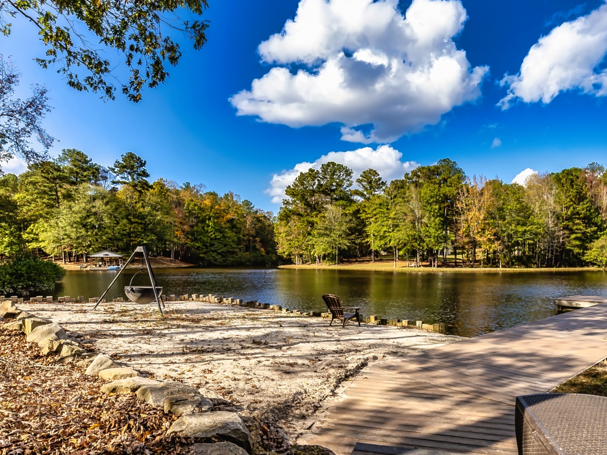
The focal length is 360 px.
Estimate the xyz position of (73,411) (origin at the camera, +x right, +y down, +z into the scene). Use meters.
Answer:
(-1.89, 1.56, 3.12)

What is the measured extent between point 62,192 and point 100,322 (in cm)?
3590

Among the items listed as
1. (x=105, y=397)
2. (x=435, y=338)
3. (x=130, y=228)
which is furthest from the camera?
(x=130, y=228)

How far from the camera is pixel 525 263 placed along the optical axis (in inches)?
1495

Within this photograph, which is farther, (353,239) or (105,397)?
(353,239)

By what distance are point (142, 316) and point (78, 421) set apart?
7647 mm

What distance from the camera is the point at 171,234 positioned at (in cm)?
4430

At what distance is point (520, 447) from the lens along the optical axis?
2.06m

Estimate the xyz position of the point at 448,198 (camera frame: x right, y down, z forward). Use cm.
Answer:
(1662, -319, 3908)

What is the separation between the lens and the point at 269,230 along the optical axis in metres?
60.1

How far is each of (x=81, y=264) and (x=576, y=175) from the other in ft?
178

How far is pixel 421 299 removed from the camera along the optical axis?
16.5 m

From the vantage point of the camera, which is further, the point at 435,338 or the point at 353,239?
the point at 353,239

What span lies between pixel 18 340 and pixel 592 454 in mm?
7052

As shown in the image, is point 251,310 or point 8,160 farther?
point 8,160

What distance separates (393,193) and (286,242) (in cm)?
1615

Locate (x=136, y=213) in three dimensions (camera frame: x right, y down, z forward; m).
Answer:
(-17.75, -1.25, 41.09)

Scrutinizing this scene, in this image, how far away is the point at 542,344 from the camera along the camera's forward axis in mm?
6752

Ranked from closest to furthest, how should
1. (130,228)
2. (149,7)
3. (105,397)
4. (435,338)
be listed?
(105,397) < (149,7) < (435,338) < (130,228)

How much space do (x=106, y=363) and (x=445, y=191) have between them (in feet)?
126

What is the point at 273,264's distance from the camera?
5544cm

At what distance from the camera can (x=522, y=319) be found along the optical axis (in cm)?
1125

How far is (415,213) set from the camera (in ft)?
124
